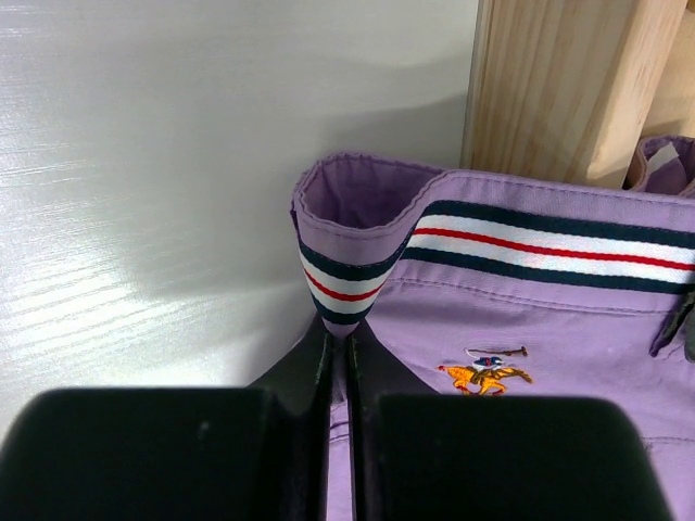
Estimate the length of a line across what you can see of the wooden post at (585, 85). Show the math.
True size ≈ 5.4 cm
Edge pixels: (473, 71), (654, 94)
Size in pixels = √((654 − 473)² + (94 − 71)²) = 182 px
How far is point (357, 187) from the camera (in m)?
0.117
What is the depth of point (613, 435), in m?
0.032
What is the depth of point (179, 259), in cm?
13.0
